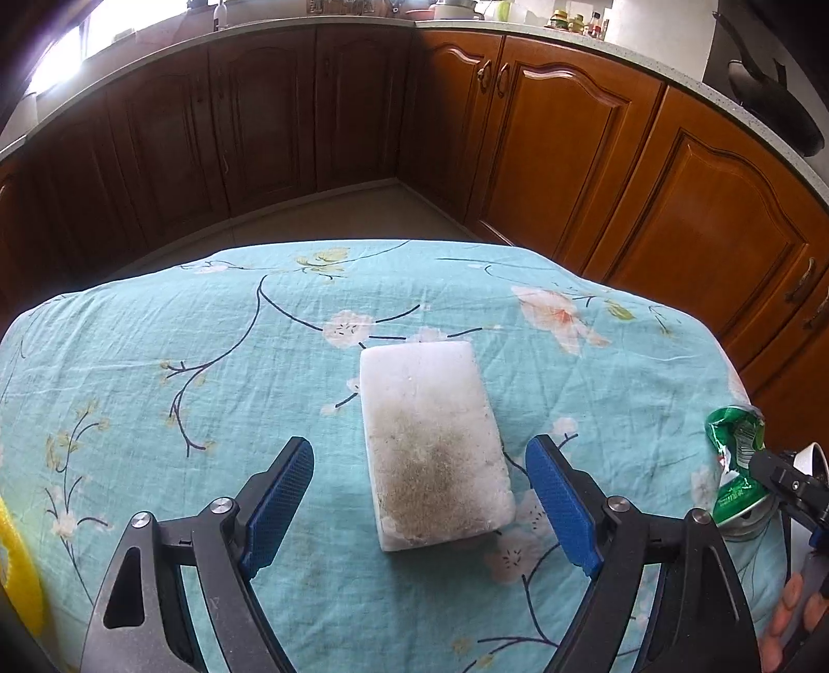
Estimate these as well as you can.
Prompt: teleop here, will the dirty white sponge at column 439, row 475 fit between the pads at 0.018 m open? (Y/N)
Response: N

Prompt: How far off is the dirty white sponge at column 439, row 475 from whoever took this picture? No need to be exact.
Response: Its depth is about 9 cm.

